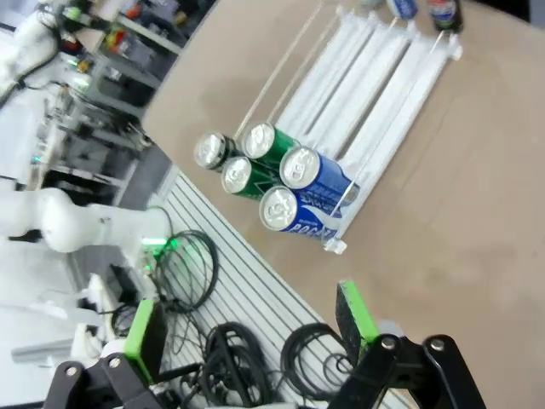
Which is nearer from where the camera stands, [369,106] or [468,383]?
[468,383]

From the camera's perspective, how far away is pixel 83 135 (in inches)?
86.23

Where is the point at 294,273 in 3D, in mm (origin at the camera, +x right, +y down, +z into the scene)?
(34, 99, 492)

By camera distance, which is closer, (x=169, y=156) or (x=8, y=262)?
(x=169, y=156)

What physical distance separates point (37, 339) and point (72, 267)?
1194mm

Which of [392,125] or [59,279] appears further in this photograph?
[59,279]

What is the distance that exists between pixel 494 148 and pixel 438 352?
37.8cm

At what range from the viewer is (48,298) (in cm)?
236.6

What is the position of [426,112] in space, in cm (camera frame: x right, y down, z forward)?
(22.5, -14.5, 40.4)

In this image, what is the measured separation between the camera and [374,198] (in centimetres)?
43.5

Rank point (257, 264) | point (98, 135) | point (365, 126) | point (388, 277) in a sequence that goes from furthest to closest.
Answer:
point (98, 135)
point (257, 264)
point (365, 126)
point (388, 277)

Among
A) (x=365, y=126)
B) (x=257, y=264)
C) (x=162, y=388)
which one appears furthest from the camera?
(x=162, y=388)

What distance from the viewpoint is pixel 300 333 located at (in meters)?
0.617

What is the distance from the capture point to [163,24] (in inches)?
103.63

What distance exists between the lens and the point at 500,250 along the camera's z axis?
32.1cm

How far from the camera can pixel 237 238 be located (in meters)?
0.765

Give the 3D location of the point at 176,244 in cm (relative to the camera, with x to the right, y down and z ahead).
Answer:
(-28.2, 9.8, 87.8)

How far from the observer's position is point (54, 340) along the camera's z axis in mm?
2050

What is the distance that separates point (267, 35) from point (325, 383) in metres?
0.762

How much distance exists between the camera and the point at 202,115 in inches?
27.51

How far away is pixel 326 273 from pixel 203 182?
13.28 inches

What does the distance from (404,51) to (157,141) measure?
2.125 feet

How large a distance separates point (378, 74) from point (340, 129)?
0.375 ft
